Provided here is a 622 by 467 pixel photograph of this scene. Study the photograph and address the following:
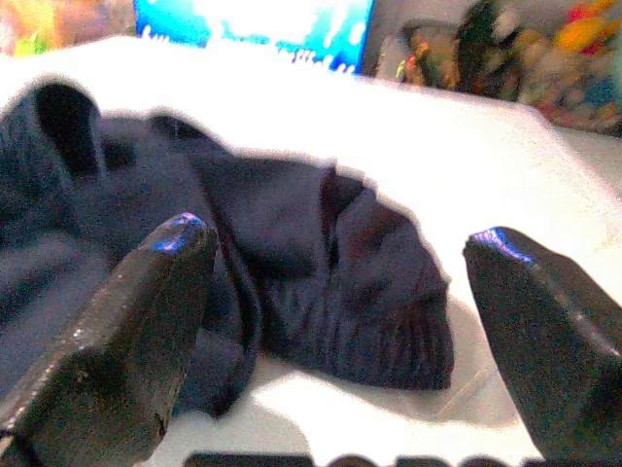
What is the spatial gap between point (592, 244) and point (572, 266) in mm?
322

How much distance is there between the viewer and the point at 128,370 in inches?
2.42

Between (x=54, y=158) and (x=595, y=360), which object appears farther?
(x=54, y=158)

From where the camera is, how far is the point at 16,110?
201 millimetres

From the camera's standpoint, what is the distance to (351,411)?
0.18 metres

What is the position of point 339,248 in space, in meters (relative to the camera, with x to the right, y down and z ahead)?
(0.014, 0.009, 0.181)

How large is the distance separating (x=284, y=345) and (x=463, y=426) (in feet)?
0.30

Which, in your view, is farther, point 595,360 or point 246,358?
point 246,358

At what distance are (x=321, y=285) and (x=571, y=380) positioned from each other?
0.12 meters

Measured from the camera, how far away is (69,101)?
0.21 meters

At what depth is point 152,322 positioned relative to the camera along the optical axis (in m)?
0.07

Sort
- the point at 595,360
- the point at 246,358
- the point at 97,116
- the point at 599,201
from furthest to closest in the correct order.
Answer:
1. the point at 599,201
2. the point at 97,116
3. the point at 246,358
4. the point at 595,360

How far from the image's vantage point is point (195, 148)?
22.9cm

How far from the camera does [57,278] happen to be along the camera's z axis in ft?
0.48

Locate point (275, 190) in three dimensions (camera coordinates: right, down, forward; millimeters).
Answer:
(-18, -20, 205)

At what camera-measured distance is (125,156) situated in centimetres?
21.1

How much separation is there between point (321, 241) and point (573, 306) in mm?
122

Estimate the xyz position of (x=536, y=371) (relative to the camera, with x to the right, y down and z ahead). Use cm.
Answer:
(4.3, 2.7, 7.5)

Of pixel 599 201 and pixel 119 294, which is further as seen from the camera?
pixel 599 201

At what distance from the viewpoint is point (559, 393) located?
69 mm

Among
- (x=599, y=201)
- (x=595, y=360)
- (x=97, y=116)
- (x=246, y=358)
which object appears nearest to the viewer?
(x=595, y=360)

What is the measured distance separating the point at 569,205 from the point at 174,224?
0.42 metres

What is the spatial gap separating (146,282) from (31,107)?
18.4 cm
